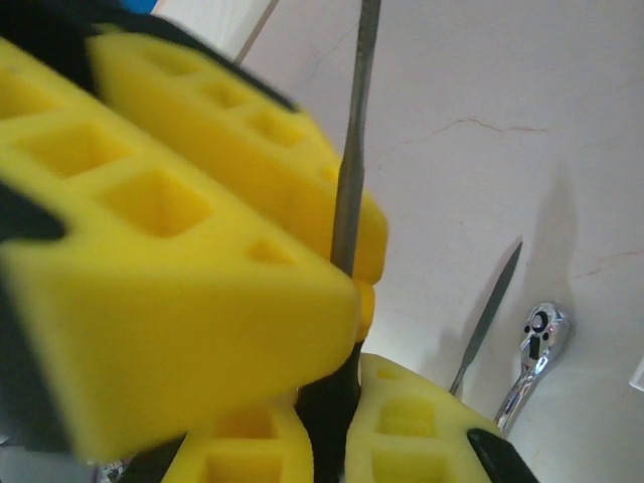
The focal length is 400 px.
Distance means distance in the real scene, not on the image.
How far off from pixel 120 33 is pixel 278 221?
4.8 cm

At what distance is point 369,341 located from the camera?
31.7cm

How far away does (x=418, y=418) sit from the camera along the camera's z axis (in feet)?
0.225

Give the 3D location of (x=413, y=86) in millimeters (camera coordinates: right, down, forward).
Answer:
(87, -146, 370)

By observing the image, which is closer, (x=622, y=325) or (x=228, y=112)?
(x=228, y=112)

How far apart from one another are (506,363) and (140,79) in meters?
0.258

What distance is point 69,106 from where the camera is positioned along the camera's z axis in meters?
0.052

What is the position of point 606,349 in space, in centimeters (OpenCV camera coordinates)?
(16.1, 6.1, 22.0)

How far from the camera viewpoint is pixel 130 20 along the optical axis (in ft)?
0.268

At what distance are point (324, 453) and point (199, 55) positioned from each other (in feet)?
0.277

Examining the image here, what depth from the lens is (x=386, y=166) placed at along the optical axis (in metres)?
0.361

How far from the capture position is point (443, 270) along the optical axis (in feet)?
0.972

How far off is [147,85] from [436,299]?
0.857ft

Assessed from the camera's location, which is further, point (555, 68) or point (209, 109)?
point (555, 68)

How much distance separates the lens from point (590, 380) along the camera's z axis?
0.724 ft

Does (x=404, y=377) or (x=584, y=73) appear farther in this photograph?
(x=584, y=73)

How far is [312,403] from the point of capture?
73 millimetres

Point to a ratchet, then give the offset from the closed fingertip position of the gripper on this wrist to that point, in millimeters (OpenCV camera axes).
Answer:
(538,337), offset (126, 22, 134)
